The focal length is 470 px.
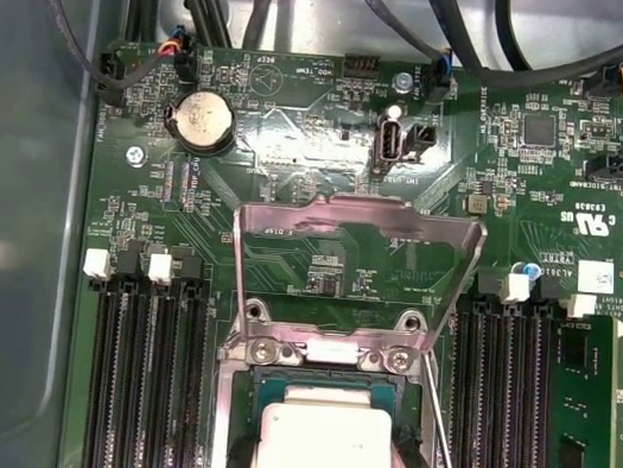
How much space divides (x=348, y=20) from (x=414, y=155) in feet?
0.215

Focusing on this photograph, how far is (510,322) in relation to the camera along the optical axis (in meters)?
0.162

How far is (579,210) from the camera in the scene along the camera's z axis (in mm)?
175

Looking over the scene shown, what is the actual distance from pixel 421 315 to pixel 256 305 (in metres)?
0.058

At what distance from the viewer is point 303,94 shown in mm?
176

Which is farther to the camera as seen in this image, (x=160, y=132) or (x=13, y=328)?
(x=160, y=132)

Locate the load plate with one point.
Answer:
(357,223)

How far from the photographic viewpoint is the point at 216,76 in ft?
0.575

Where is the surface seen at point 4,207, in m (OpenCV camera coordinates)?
(-0.082, -0.007, 0.122)

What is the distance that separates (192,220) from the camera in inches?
6.58

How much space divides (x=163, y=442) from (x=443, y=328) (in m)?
0.105

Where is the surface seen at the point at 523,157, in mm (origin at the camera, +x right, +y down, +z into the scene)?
(78, -28, 177)

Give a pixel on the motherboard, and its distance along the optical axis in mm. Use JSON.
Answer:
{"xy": [310, 125], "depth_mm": 174}

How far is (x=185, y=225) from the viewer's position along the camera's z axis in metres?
0.167

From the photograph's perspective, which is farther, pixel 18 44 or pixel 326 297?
pixel 326 297

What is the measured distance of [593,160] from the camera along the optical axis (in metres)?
0.175

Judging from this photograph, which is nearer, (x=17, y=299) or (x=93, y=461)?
(x=17, y=299)

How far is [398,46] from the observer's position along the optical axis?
0.636 feet

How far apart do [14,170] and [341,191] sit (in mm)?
103
